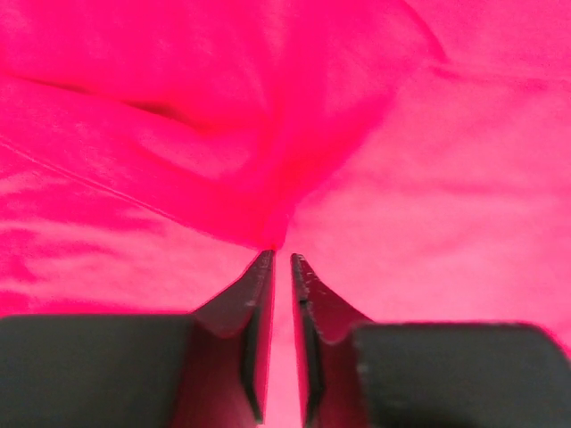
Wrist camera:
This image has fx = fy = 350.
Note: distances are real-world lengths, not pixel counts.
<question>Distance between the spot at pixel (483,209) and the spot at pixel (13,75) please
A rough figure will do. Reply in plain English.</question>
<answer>About 24 cm apart.</answer>
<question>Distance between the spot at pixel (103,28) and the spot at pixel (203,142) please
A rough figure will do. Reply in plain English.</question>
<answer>About 6 cm apart.</answer>
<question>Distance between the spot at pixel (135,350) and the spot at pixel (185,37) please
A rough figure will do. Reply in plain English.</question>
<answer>About 15 cm apart.</answer>
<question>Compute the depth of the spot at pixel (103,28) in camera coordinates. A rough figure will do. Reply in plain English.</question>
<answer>I'd say 14 cm.</answer>
